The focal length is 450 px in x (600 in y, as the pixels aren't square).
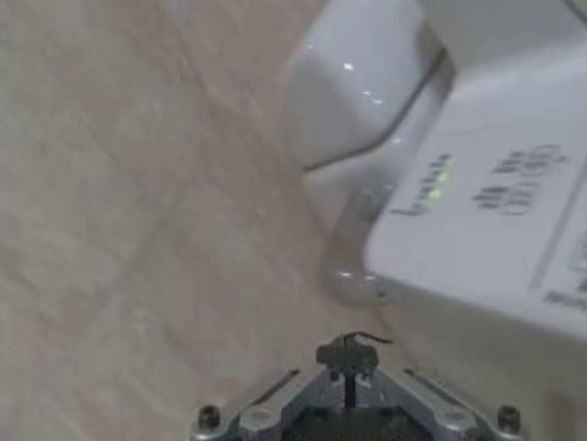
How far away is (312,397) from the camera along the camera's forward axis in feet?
0.468

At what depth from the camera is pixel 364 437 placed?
0.399 feet

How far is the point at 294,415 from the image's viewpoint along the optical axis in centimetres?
13.2

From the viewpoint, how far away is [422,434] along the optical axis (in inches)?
4.84

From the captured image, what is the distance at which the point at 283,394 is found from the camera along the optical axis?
13.7 centimetres
